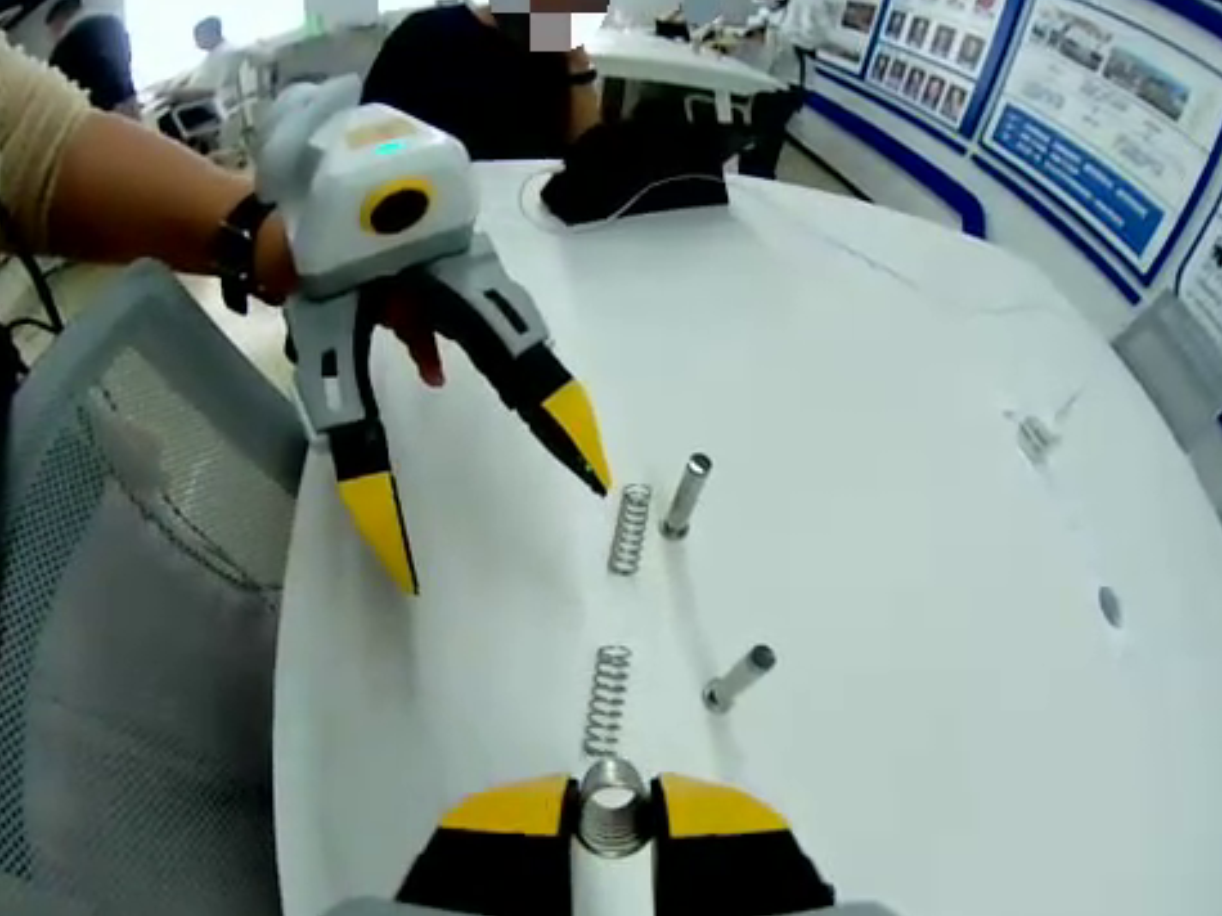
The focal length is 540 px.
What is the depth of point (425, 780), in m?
0.21
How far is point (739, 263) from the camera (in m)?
0.48
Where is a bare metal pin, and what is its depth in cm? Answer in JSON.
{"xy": [757, 659], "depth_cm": 20.2}
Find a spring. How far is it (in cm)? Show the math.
Location: (639, 497)
Endpoints: (622, 575), (639, 484)
Size in pixels = √((639 − 622)² + (575 − 484)²) = 93 px
Real size ≈ 5.2 cm
Depth = focal length × real size ÷ size in pixels = 540 × 5.2 ÷ 93 = 30.2 cm
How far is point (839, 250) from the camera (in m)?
0.55
